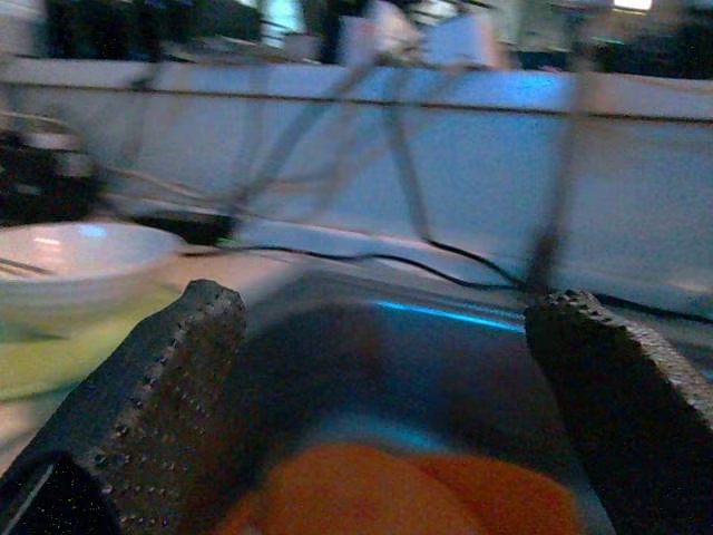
For this image, determine the depth of the orange plates near <390, 495>. No need to be exact. Reply in plain English.
Answer: Estimated at 14 inches.
what is distance of the surface at <340, 69> to the camera
No need to be exact. Reply in plain English.
Answer: Looks like 20 inches.
Check whether the distance from the camera to the surface at <573, 84> is below 30 inches.
Answer: Yes.
Camera-to-surface at <508, 123> range? No need to be exact. Reply in plain English.
Answer: Approximately 18 inches.
Between the surface at <388, 344> and the surface at <110, 192>, what's closest to the camera? Reply in plain English.
Answer: Closer: the surface at <388, 344>
